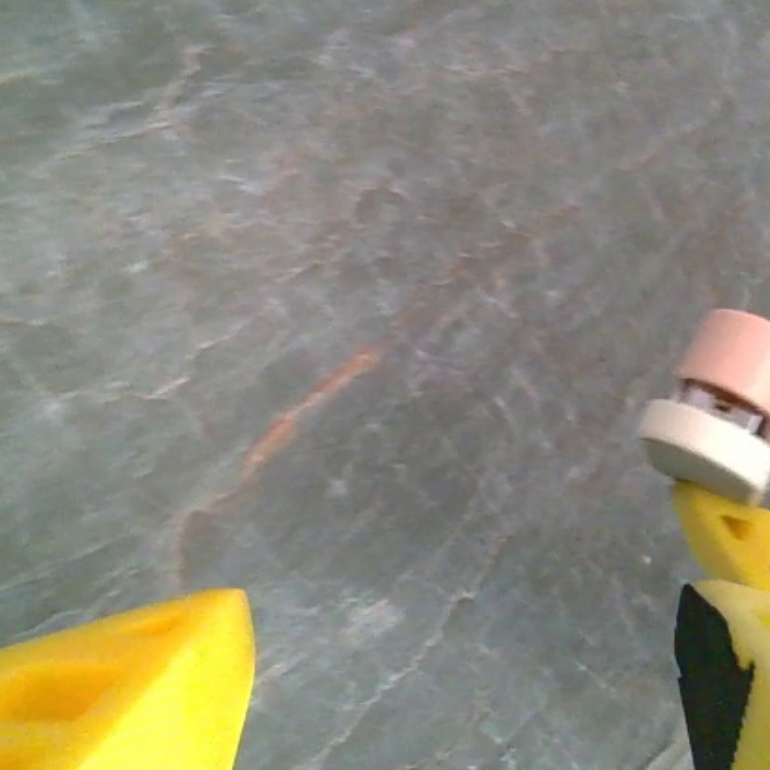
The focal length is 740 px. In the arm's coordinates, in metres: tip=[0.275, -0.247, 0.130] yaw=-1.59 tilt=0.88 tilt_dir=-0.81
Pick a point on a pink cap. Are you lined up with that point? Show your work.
Pink cap: pixel (748, 356)
Going straight down, the gripper lands at: (159, 535)
Offset right in the image ≈ 0.067 m
Offset up in the image ≈ 0.037 m
Image right, in the arm's axes = (cos(yaw), sin(yaw)) = (cos(-1.59), sin(-1.59)) = (-0.019, -1.000)
Image up, in the arm's axes = (-sin(yaw), cos(yaw)) = (1.000, -0.019)
Move = offset right × image right + offset up × image up = 0.067 × (-0.019, -1.000) + 0.037 × (1.000, -0.019) = (0.036, -0.068) m
Goal = tip + move = (0.275, -0.247) + (0.036, -0.068) = (0.311, -0.315) m
Length of the move = √(0.036² + (-0.068)²) = 0.077 m
Lined up (within 0.02 m)? 0.077 ≥ 0.02, so no
